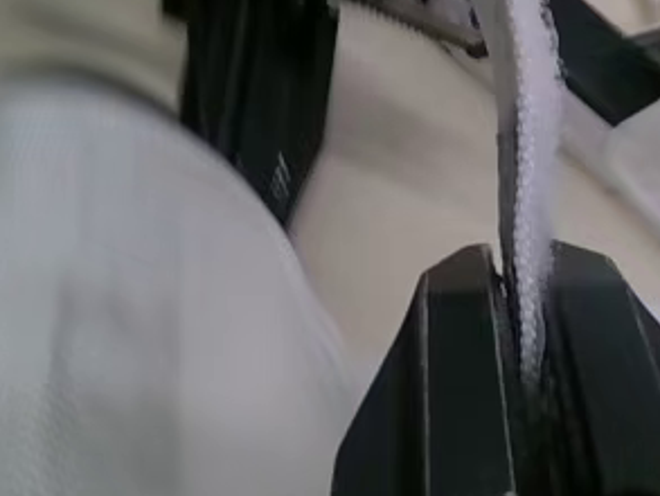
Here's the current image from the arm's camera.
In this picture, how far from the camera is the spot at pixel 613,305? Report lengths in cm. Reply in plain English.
Along the camera's viewing axis, the spot at pixel 613,305 is 7.4 centimeters out.
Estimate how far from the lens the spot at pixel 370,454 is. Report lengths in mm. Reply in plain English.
The range from the camera to the spot at pixel 370,454 is 69 millimeters.
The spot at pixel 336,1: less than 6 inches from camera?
No.
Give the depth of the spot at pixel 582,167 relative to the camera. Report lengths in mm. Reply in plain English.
The spot at pixel 582,167 appears at a camera distance of 377 millimeters.
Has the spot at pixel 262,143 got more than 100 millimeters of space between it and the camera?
Yes.
